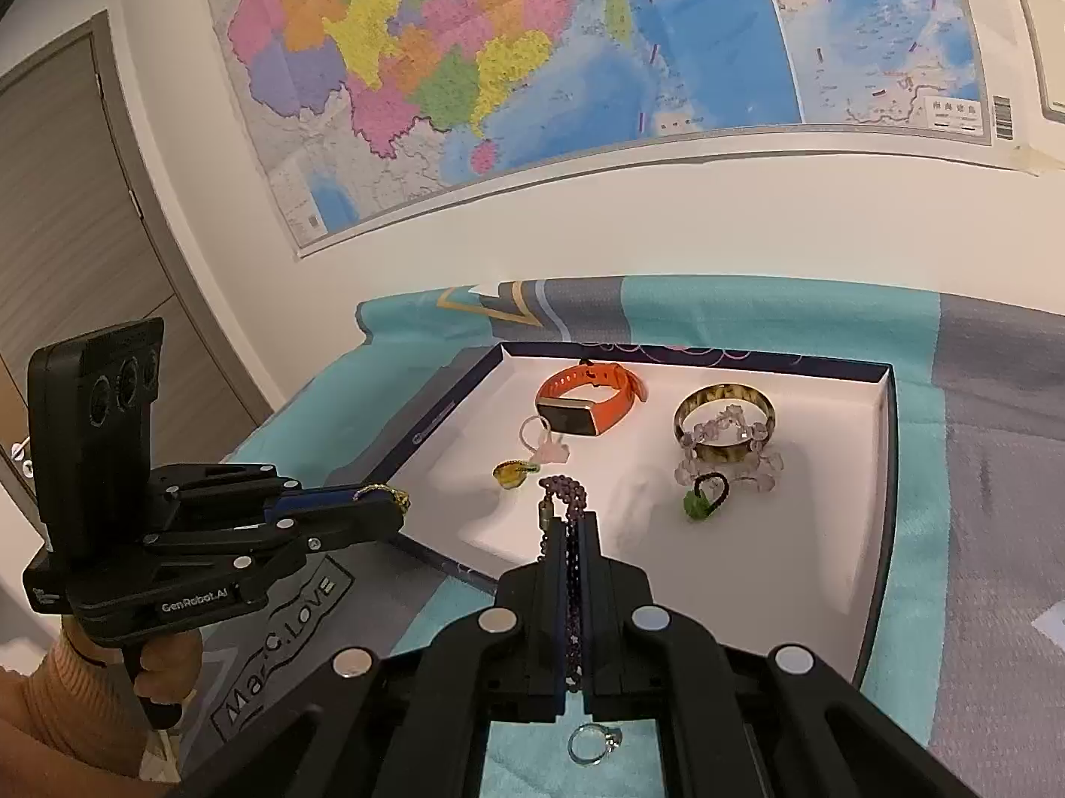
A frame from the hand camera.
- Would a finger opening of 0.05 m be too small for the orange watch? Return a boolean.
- True
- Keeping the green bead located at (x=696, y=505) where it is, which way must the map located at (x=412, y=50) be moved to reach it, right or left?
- Right.
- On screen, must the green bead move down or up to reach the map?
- Up.
